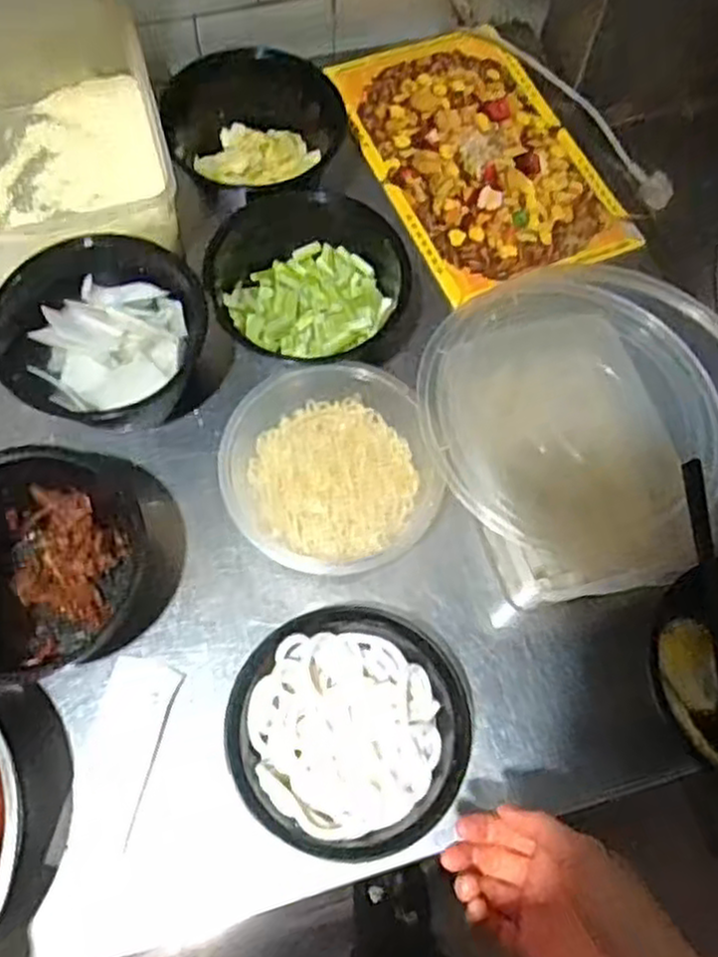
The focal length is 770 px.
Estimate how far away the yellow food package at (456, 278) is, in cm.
80.4
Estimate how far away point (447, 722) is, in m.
0.537
